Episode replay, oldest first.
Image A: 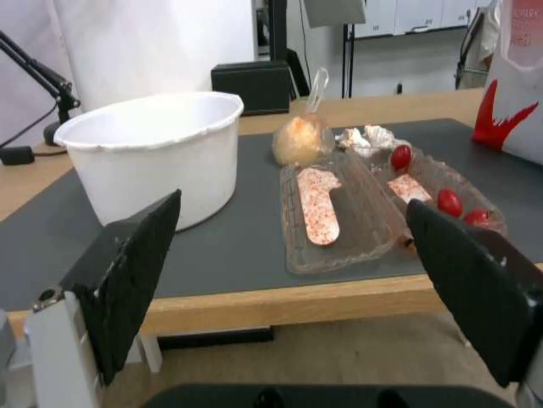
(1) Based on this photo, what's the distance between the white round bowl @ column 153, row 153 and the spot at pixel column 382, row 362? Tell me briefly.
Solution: I'd say 43 inches.
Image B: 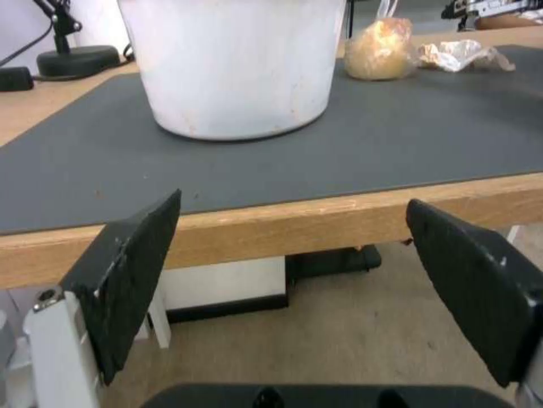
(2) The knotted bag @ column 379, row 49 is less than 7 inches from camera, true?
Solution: No
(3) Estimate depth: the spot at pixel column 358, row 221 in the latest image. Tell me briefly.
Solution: Its depth is about 7 inches.
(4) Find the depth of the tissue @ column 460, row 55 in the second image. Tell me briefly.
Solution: Maybe 16 inches.
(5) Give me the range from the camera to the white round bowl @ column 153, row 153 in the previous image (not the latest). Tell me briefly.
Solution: Looks like 11 inches.
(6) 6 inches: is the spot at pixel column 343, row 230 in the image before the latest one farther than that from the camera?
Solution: Yes
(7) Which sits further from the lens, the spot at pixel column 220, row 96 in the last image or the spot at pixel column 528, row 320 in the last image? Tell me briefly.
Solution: Looks like the spot at pixel column 220, row 96 in the last image.
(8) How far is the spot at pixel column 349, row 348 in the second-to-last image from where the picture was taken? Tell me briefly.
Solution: 44 inches.
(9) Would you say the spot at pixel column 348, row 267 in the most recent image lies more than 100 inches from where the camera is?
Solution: No
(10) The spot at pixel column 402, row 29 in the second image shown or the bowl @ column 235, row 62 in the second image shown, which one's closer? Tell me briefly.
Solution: The bowl @ column 235, row 62 in the second image shown is nearer the lens.
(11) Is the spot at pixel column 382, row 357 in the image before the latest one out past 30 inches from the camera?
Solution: Yes
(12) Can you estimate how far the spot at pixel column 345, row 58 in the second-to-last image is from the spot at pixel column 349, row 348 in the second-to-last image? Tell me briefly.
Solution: The distance is about 82 inches.
